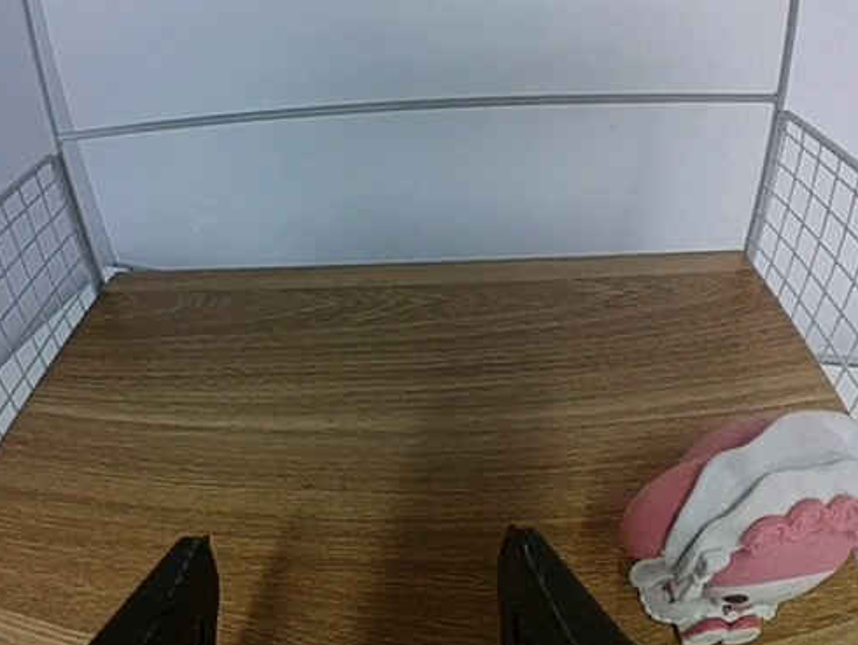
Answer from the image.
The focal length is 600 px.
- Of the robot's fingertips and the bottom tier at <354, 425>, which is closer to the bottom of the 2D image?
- the robot's fingertips
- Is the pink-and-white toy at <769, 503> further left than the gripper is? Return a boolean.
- false
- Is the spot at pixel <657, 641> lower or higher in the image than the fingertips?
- lower
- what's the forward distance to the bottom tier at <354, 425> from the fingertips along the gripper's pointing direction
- 7.6 centimeters
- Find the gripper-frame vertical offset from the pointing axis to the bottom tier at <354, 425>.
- down: 3.8 centimeters
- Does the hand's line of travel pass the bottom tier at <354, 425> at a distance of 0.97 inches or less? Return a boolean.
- false
